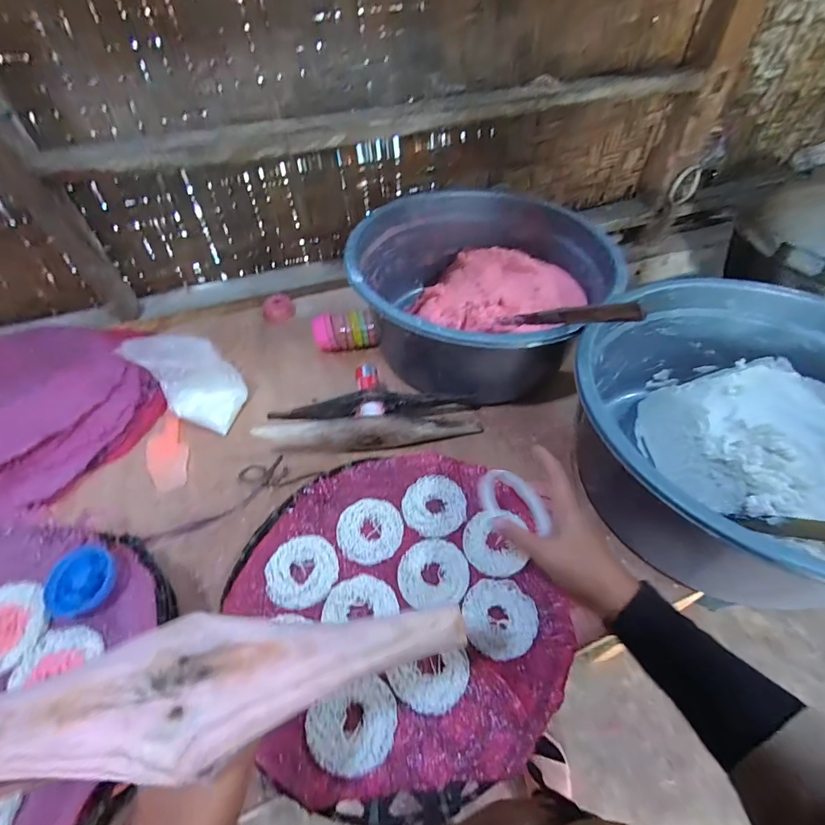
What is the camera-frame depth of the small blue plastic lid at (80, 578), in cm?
40.8
